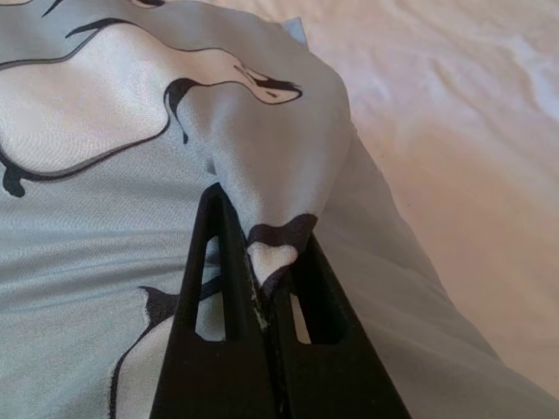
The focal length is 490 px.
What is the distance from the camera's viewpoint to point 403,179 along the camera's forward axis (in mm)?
560

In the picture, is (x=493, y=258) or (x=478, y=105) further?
(x=478, y=105)

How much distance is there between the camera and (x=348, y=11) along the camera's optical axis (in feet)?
2.518

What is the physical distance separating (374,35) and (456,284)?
41.1cm

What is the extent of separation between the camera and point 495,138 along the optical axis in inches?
24.55

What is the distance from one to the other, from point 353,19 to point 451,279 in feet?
1.457

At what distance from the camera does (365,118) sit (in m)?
0.618

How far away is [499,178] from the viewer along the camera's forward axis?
580 mm

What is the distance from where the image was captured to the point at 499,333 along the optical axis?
1.497ft

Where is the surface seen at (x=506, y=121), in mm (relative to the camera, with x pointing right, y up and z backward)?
(274, 108, -647)

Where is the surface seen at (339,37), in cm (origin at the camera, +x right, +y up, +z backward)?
(8.1, 24.6, -72.7)

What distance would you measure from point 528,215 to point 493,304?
0.126m

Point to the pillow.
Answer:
[67, 190]

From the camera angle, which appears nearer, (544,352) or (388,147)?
(544,352)

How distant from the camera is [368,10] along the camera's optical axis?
77.5 centimetres

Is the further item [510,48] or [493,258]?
[510,48]

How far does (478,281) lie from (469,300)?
1.01 inches

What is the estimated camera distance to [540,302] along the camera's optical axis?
48.3 cm
